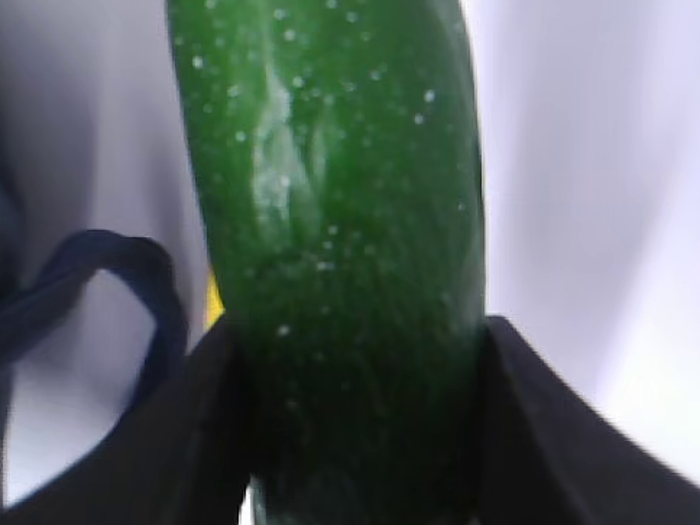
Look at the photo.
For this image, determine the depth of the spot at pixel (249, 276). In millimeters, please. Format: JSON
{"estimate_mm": 86}
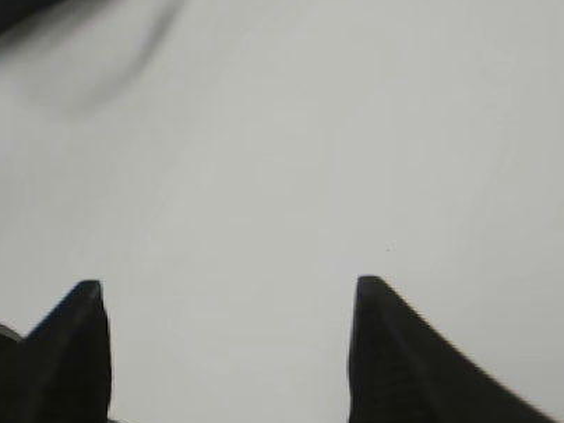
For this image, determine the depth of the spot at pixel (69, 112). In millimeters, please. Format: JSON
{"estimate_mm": 416}
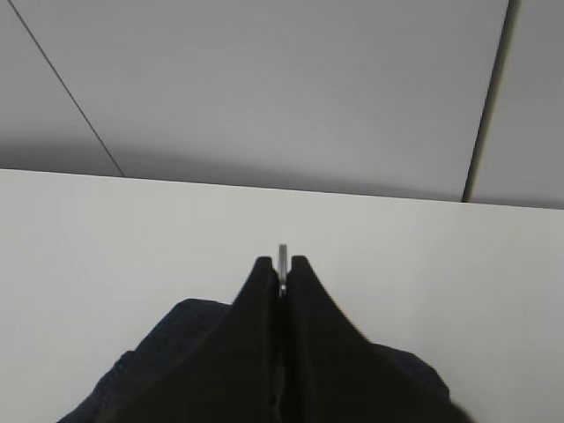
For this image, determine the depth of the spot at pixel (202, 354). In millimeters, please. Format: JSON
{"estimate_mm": 73}
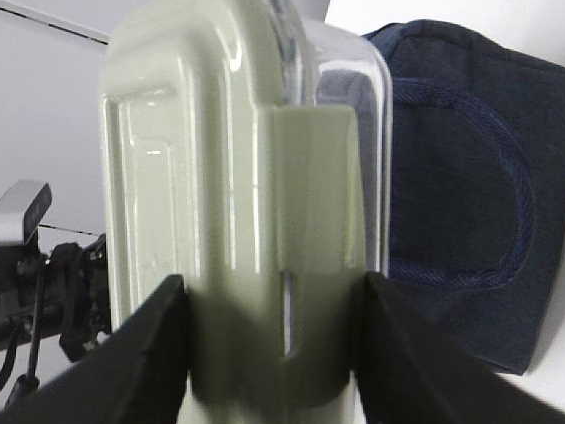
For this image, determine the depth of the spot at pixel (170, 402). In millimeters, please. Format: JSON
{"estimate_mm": 95}
